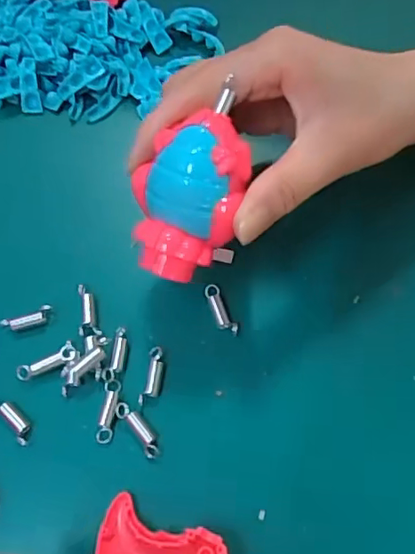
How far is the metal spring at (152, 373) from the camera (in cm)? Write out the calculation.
Opposite edges: (158, 346), (143, 406)
Real size ≈ 2.9 cm
Size in pixels = √((158 - 143)² + (406 - 346)²) = 62 px
Focal length ≈ 560 px
Depth = focal length · real size / size in pixels = 560 · 2.9 / 62 = 26.2 cm
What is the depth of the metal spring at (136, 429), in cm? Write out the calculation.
Opposite edges: (119, 402), (158, 455)
Real size ≈ 2.9 cm
Size in pixels = √((158 - 119)² + (455 - 402)²) = 66 px
Depth = focal length · real size / size in pixels = 560 · 2.9 / 66 = 24.6 cm
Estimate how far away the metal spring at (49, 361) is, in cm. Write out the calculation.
Opposite edges: (19, 380), (77, 350)
Real size ≈ 3.0 cm
Size in pixels = √((77 - 19)² + (380 - 350)²) = 65 px
Depth = focal length · real size / size in pixels = 560 · 3.0 / 65 = 25.8 cm
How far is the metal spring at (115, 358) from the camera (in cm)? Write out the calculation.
Opposite edges: (123, 328), (111, 380)
Real size ≈ 2.5 cm
Size in pixels = √((123 - 111)² + (380 - 328)²) = 53 px
Depth = focal length · real size / size in pixels = 560 · 2.5 / 53 = 26.4 cm
